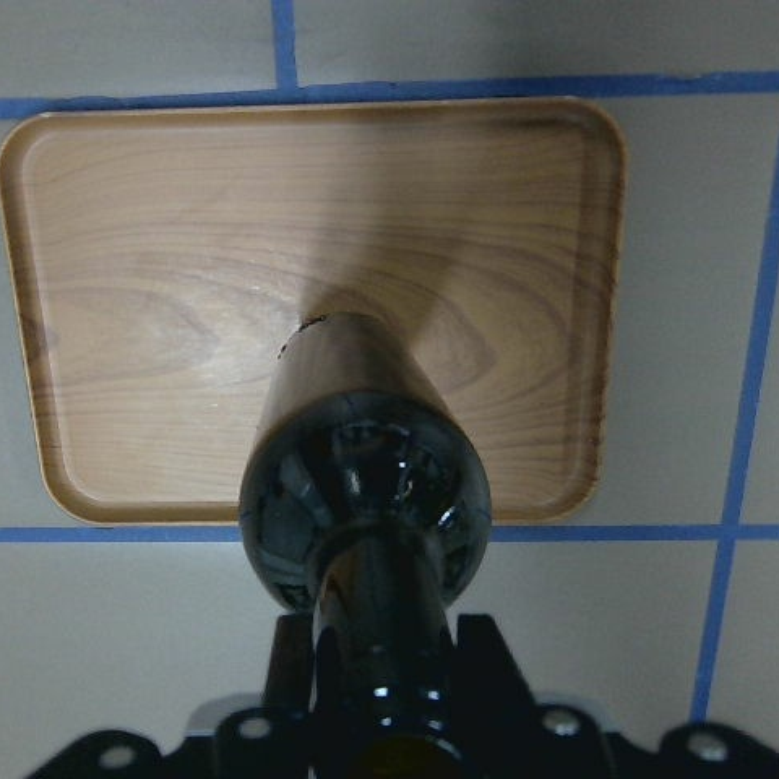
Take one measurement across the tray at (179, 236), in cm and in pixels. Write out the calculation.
Physical size ≈ 31.1 cm
Edges: (19, 319), (611, 309)
Apparent size = √((611 − 19)² + (319 − 309)²) = 592 px
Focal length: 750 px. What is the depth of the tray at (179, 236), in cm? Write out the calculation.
Depth = focal length × physical size / apparent size = 750 × 31.1 / 592 = 39.4 cm
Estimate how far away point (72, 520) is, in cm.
44.1
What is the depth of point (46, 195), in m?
0.380
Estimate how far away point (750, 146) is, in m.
0.361
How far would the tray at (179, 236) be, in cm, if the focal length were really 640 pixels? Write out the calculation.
Depth = focal length × physical size / apparent size = 640 × 31.1 / 592 = 33.6 cm
